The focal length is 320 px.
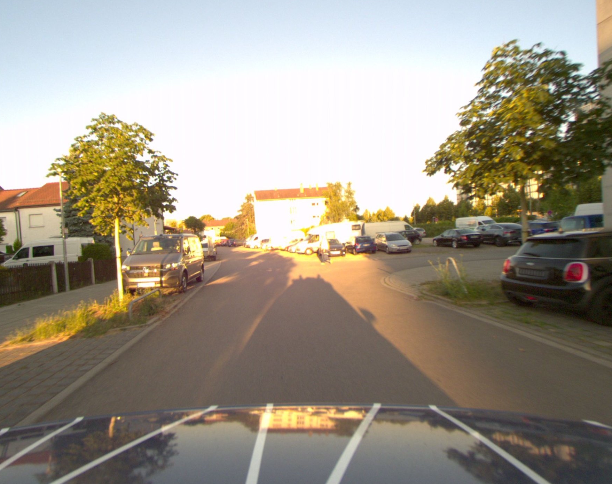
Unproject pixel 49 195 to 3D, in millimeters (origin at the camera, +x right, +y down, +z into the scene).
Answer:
(-25997, -4727, 29209)

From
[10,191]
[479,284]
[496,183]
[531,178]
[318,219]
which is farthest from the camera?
[318,219]

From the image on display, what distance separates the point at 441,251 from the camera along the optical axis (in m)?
24.3

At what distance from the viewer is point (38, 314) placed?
7.58 meters

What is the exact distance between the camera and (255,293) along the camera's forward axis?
1026 centimetres

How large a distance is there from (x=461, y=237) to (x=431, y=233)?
22774mm

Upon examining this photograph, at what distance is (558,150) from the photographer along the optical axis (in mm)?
7940

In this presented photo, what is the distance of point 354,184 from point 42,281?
190 ft

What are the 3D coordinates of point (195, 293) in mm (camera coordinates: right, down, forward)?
(-3843, 1747, 10393)

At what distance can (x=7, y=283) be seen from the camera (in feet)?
27.3

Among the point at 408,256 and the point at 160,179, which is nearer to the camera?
the point at 160,179

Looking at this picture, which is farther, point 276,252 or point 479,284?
point 276,252

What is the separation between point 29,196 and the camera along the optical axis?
29.1m

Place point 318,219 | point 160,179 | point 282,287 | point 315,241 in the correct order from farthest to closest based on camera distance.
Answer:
point 318,219 > point 315,241 > point 282,287 > point 160,179

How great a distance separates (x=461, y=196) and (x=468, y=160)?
3.70ft

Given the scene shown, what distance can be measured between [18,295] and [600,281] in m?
13.5

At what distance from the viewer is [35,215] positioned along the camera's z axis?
27933mm

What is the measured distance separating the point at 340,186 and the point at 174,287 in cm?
5519

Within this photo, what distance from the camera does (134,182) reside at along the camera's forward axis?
237 inches

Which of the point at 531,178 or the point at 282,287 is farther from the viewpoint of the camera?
the point at 282,287

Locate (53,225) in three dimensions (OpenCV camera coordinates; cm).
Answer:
(-2457, -154, 2798)

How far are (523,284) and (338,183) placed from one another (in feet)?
191

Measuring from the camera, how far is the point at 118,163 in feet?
20.4
